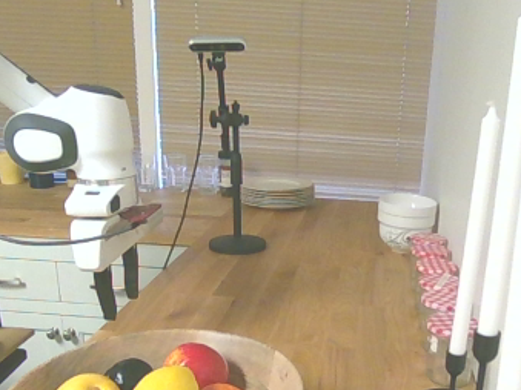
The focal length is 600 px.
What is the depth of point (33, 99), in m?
0.95
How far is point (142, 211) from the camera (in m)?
1.02
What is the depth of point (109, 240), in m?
0.90
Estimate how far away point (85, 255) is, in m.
0.86
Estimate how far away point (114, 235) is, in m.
0.91
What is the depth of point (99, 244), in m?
0.85
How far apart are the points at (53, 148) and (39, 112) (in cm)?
5.5
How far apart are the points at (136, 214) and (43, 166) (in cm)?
17.1
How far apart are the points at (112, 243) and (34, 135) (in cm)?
18.3
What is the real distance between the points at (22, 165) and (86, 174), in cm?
8.9
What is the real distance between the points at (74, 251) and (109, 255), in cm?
5.5
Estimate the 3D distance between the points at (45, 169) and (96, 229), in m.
0.12
